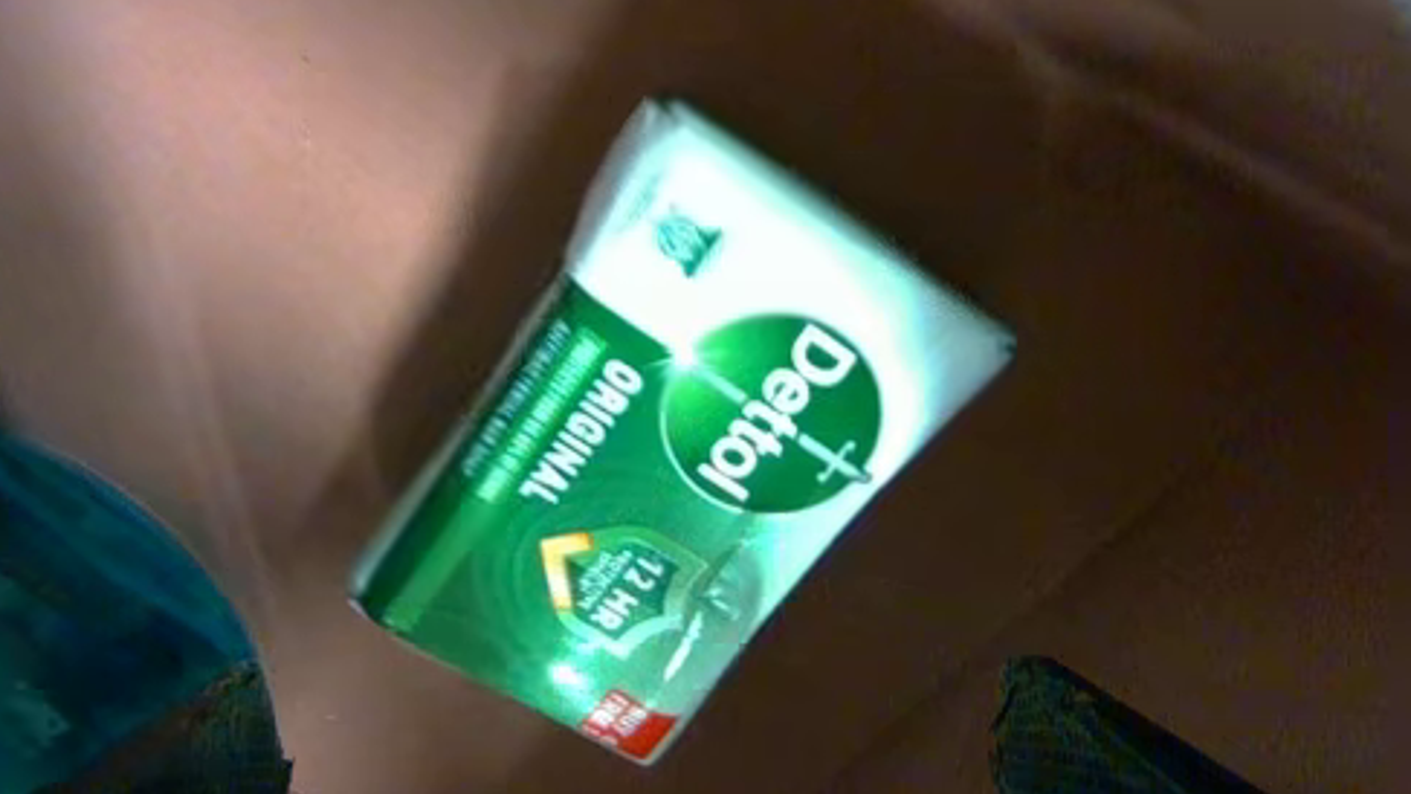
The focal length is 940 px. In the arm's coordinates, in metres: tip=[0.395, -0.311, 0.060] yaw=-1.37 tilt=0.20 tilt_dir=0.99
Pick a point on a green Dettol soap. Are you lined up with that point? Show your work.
Green Dettol soap: pixel (746, 363)
Going straight down, the gripper lands at: (678, 551)
Offset right in the image ≈ 0.009 m
Offset up in the image ≈ 0.027 m
Image right, in the arm's axes = (cos(yaw), sin(yaw)) = (cos(-1.37), sin(-1.37)) = (0.199, -0.980)
Image up, in the arm's axes = (-sin(yaw), cos(yaw)) = (0.980, 0.199)
Move = offset right × image right + offset up × image up = 0.009 × (0.199, -0.980) + 0.027 × (0.980, 0.199) = (0.028, -0.003) m
Goal = tip + move = (0.395, -0.311) + (0.028, -0.003) = (0.423, -0.314) m
Distance to move = √(0.028² + (-0.003)²) = 0.028 m
Lined up (within 0.02 m)? 0.028 ≥ 0.02, so no
